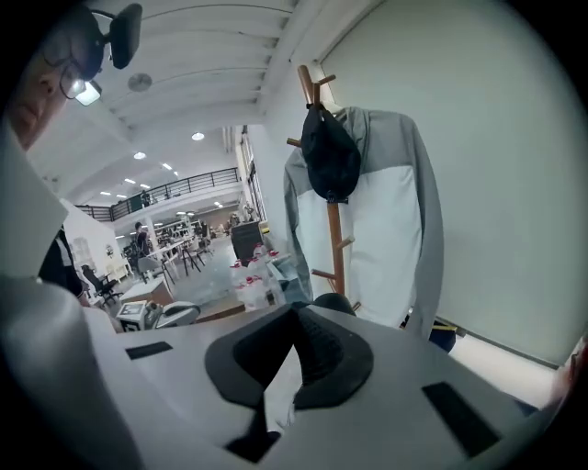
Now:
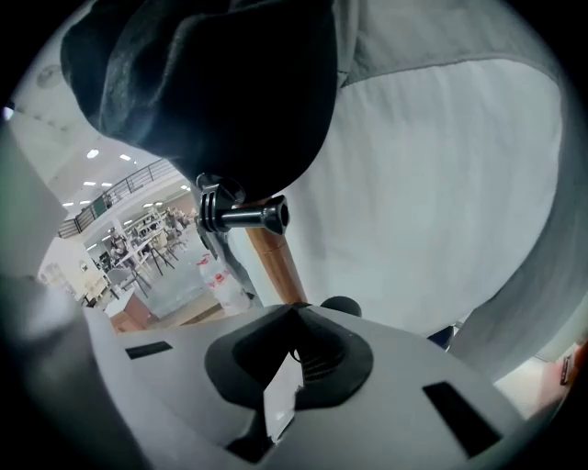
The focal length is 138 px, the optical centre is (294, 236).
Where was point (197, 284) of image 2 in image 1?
[223, 286]
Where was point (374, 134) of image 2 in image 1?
[365, 185]
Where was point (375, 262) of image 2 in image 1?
[368, 221]
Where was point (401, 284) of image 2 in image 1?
[377, 227]
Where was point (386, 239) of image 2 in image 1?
[370, 212]
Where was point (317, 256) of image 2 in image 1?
[348, 225]
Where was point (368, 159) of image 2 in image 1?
[364, 191]
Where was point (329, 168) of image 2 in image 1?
[354, 193]
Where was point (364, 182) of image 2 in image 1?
[363, 197]
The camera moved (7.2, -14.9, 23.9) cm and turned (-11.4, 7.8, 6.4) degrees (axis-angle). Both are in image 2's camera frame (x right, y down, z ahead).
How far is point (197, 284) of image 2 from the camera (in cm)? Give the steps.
In image 1: (223, 286)
Lens distortion: too large to triangulate
Depth ~ 181.3 cm
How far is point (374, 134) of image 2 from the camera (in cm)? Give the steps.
In image 1: (365, 185)
Lens distortion: too large to triangulate
Depth ~ 6.6 cm
